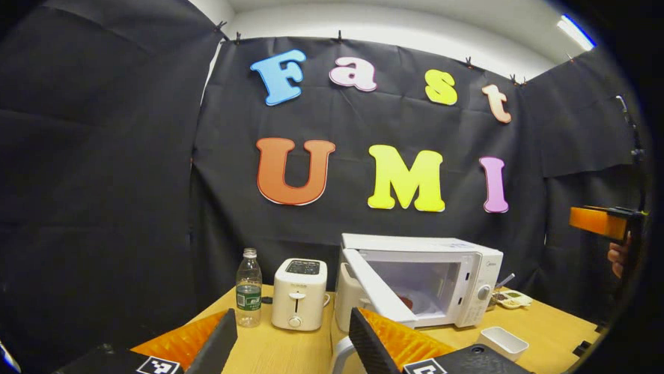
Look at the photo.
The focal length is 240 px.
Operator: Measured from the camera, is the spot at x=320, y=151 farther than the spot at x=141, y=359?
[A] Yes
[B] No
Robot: [A] Yes
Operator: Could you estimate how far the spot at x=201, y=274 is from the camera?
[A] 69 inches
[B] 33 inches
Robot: [B] 33 inches
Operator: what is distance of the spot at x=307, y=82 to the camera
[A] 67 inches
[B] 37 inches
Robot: [B] 37 inches
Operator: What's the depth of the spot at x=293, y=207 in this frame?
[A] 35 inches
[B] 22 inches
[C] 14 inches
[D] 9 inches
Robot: [A] 35 inches
